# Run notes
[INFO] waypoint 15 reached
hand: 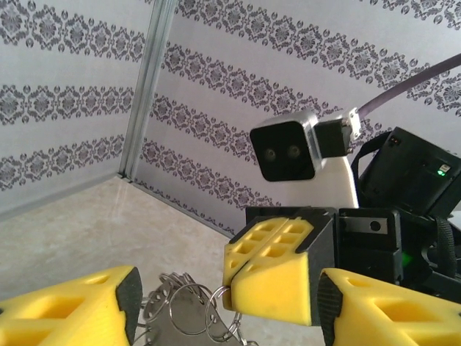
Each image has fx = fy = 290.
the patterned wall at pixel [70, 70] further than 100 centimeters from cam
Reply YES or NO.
NO.
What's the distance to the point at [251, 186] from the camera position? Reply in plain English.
Along the camera's viewing axis, the point at [251, 186] is 75.3 centimeters out.
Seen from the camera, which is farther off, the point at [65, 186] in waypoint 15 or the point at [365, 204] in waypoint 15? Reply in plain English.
Of the point at [65, 186] in waypoint 15 and the point at [365, 204] in waypoint 15, the one with the larger depth is the point at [65, 186] in waypoint 15.
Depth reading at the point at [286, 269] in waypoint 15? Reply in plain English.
Along the camera's viewing axis, the point at [286, 269] in waypoint 15 is 13.2 centimeters out.
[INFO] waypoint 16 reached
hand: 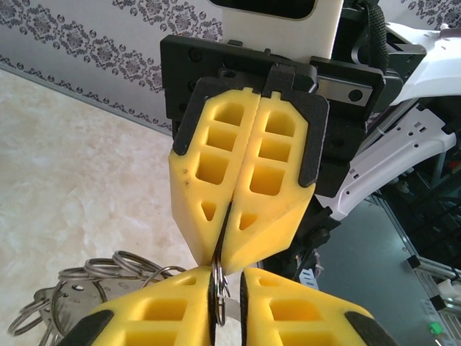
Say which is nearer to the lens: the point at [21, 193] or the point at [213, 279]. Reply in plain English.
Comparing the point at [21, 193] and the point at [213, 279], the smaller distance from the camera belongs to the point at [213, 279].
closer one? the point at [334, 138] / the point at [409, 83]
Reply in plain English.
Of the point at [334, 138] and the point at [409, 83], the camera is closer to the point at [334, 138].
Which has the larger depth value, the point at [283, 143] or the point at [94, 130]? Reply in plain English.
Ranking the point at [283, 143] and the point at [94, 130] by depth, the farther comes out as the point at [94, 130].
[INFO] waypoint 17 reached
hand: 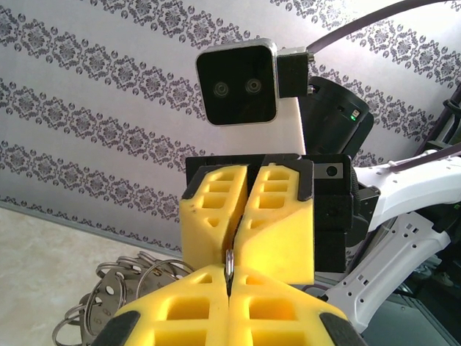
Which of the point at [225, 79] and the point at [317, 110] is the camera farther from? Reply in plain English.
Ranking the point at [225, 79] and the point at [317, 110] by depth, the farther comes out as the point at [317, 110].
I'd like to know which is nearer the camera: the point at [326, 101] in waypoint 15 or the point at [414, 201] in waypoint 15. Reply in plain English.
Between the point at [326, 101] in waypoint 15 and the point at [414, 201] in waypoint 15, the one more in the foreground is the point at [414, 201] in waypoint 15.
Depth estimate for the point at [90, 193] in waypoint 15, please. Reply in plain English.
Measured from the camera, the point at [90, 193] in waypoint 15 is 68.1 centimeters away.
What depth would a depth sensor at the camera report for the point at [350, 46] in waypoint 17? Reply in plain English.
The point at [350, 46] in waypoint 17 lies at roughly 61.9 centimeters from the camera.
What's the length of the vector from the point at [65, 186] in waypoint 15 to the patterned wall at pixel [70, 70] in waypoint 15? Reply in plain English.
The distance of the point at [65, 186] in waypoint 15 from the patterned wall at pixel [70, 70] in waypoint 15 is about 27.6 centimeters.
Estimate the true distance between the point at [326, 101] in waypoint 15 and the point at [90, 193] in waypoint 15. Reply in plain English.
The distance separating the point at [326, 101] in waypoint 15 and the point at [90, 193] in waypoint 15 is roughly 58.5 centimeters.
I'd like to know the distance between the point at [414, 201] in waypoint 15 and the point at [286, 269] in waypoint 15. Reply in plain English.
The real-world distance between the point at [414, 201] in waypoint 15 and the point at [286, 269] in waypoint 15 is approximately 14.8 centimeters.
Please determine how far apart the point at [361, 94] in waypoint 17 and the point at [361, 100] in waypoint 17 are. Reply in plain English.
A string stretched from the point at [361, 94] in waypoint 17 to the point at [361, 100] in waypoint 17 would measure 49.1 centimeters.
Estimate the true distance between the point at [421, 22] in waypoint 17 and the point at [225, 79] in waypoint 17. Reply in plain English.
The real-world distance between the point at [421, 22] in waypoint 17 and the point at [225, 79] in waypoint 17 is approximately 66.8 centimeters.
